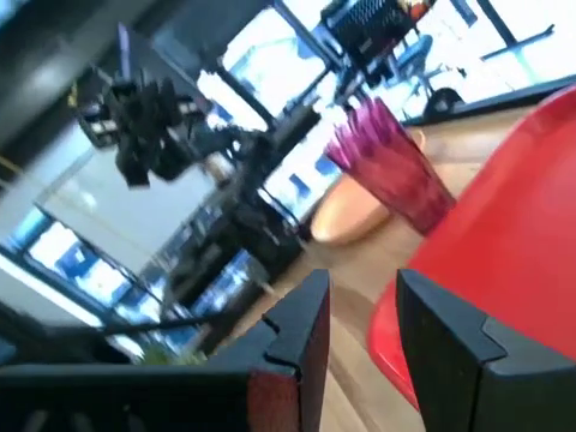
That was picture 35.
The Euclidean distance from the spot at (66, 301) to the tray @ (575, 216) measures 3.69 metres.
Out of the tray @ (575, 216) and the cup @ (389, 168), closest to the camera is the tray.
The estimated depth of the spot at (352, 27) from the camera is 2.26 metres.
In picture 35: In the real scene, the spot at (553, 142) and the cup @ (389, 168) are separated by 0.18 metres, point to point.
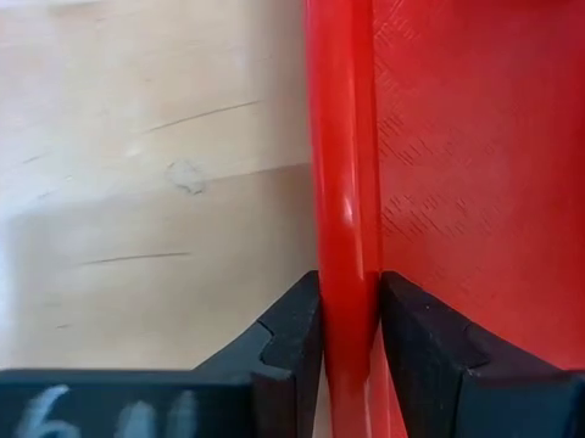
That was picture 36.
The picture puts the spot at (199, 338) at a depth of 0.10 metres.
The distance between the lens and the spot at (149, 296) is 0.10 metres.
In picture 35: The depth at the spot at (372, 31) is 2.27 metres.
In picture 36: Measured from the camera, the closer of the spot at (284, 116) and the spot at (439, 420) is the spot at (439, 420).
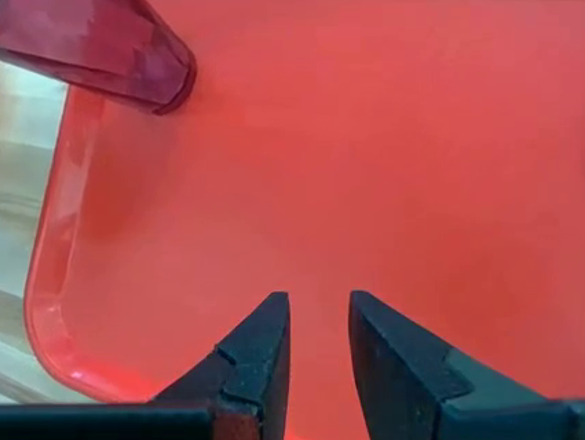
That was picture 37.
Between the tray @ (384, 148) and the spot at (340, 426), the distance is 0.18 metres.
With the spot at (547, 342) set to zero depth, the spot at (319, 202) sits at 0.05 metres.
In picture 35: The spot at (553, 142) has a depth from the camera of 0.38 metres.
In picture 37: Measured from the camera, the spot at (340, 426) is 0.29 metres away.
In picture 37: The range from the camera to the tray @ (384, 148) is 0.30 metres.
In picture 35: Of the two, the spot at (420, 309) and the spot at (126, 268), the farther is the spot at (126, 268).
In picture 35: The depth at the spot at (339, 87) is 2.69 metres.
